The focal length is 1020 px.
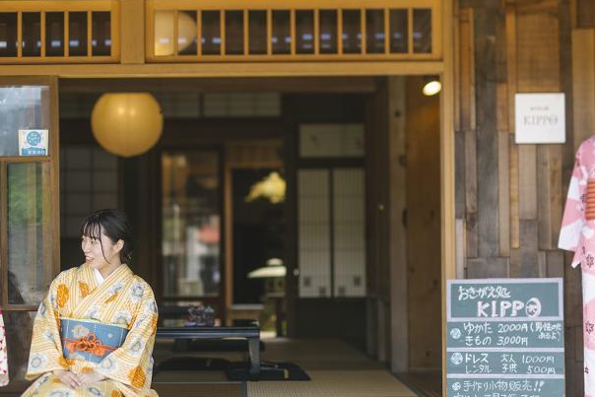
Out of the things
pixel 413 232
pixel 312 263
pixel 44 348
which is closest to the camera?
pixel 44 348

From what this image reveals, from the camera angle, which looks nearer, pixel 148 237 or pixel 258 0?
pixel 258 0

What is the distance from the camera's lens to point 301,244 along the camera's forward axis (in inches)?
416

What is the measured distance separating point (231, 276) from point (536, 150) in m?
6.88

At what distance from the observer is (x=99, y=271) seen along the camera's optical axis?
4864mm

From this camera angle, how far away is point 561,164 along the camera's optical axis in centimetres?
541

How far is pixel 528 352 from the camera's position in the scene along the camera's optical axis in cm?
487

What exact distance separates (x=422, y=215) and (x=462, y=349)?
3726 mm

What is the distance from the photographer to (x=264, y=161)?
11.9 meters

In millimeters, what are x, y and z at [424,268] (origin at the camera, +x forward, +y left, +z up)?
(8547, -1043, -581)

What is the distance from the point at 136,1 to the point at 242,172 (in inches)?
263

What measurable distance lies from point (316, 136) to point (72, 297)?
6.09m

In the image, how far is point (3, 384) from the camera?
15.4 feet

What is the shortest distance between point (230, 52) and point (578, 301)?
7.37 feet

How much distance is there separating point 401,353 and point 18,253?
3841 millimetres

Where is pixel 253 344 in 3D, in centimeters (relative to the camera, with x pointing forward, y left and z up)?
(688, 30, -99)

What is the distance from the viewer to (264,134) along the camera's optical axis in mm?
11040

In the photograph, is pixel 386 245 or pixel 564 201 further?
pixel 386 245

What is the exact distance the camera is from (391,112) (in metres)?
8.89

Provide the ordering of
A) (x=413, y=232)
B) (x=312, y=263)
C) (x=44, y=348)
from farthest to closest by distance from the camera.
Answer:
(x=312, y=263)
(x=413, y=232)
(x=44, y=348)

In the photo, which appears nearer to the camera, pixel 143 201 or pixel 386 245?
pixel 386 245

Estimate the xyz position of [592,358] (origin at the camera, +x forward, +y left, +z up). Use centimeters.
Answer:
(498, -140, -76)

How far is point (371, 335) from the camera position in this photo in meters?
9.60
